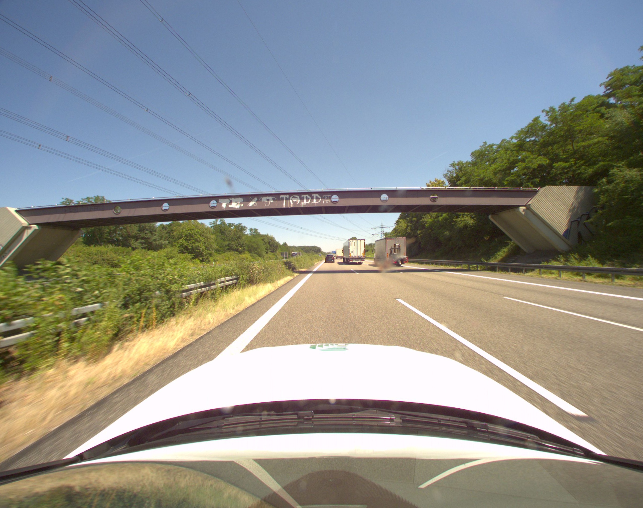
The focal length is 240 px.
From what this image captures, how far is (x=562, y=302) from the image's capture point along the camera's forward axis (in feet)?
23.8

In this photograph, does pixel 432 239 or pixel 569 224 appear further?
pixel 432 239

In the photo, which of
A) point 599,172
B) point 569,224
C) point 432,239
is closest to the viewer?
point 569,224

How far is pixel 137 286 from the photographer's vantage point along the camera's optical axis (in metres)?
5.04

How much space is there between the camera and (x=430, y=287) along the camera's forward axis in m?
11.2

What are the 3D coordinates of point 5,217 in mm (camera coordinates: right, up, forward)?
(-26006, 2809, 19496)

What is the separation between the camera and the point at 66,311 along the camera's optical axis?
10.2ft

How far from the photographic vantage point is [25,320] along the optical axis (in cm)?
300

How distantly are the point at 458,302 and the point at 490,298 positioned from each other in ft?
5.04

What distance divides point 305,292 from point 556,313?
778cm

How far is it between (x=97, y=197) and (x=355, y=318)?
59223 millimetres

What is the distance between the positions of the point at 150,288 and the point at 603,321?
9.87 metres

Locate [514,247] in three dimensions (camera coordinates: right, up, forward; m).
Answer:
(18.74, 0.45, 23.95)

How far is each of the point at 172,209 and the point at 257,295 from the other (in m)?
15.5

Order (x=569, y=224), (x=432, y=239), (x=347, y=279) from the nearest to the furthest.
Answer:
(x=347, y=279) → (x=569, y=224) → (x=432, y=239)

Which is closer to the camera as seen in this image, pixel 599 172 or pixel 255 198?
pixel 255 198

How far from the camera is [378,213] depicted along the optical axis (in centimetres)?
2287

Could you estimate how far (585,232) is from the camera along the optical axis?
1867 centimetres

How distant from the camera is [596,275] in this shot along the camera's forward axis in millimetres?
14036

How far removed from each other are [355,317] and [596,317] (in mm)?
5597

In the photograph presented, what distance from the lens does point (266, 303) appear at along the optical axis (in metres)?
7.83

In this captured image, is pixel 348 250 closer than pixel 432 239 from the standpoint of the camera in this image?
Yes

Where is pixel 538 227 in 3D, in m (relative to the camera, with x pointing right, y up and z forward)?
(16.89, 2.00, 19.11)
